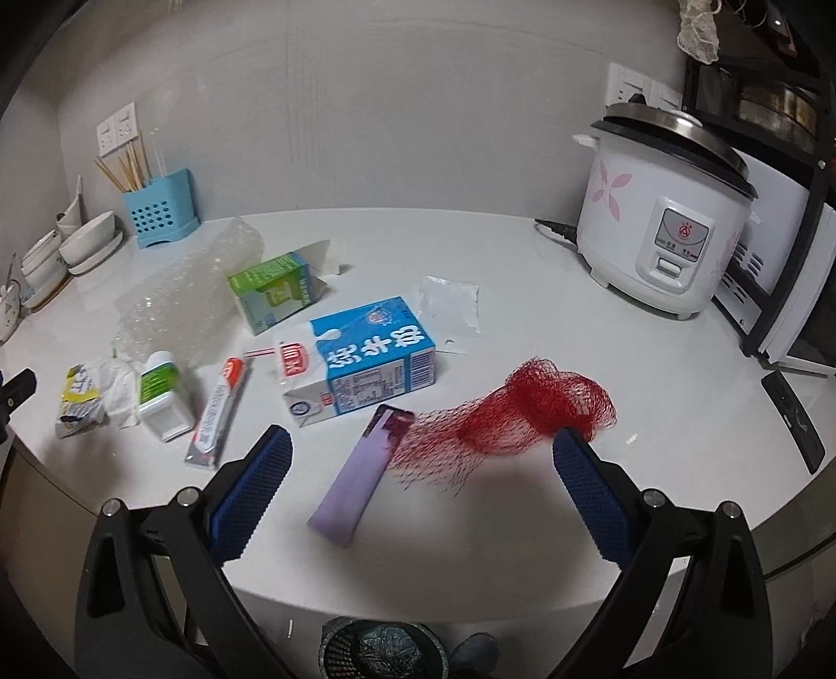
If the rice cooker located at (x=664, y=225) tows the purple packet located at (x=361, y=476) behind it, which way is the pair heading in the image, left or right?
right
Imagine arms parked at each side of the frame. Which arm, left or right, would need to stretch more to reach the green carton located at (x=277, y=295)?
right
